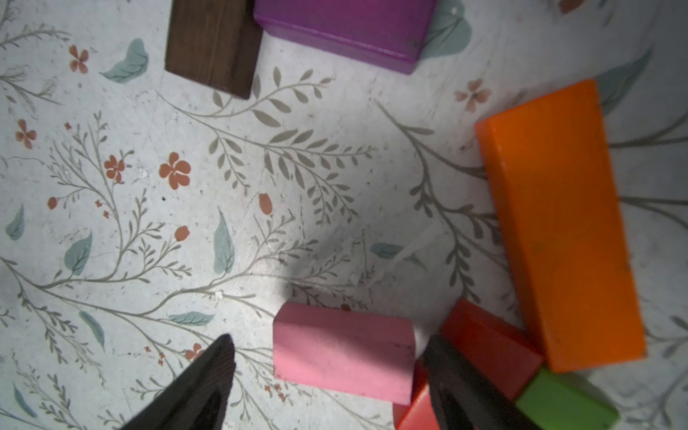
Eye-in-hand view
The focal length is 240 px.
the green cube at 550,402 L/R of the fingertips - Right.
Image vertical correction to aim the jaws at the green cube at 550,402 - Down.
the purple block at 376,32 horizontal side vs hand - Right.
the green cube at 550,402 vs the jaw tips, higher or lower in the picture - Lower.
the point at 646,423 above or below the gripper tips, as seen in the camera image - Below.
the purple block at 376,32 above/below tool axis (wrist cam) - 10.1 cm up.
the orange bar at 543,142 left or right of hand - Right.
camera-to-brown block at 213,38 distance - 8.8 cm.
